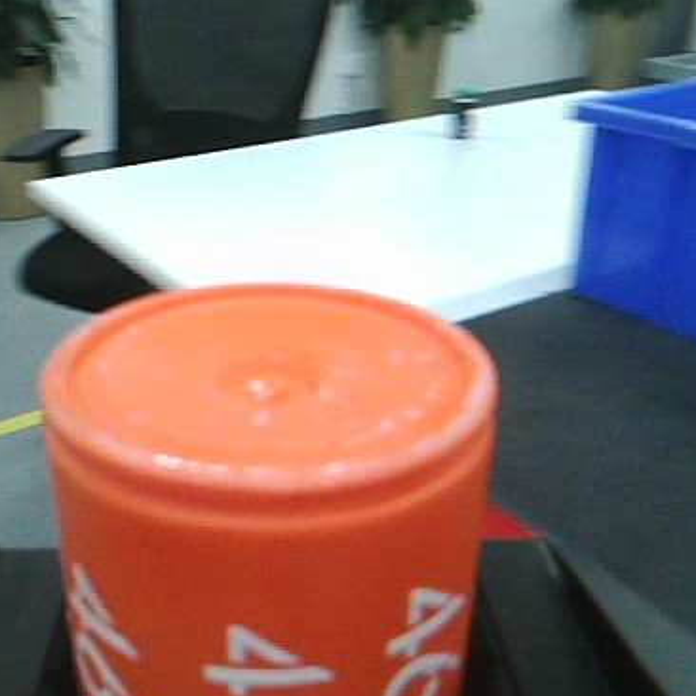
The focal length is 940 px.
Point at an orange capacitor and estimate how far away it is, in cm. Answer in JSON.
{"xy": [269, 554], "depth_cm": 7.8}
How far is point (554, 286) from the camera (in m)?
0.918
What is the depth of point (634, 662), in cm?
8.7
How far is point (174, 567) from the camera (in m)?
0.080
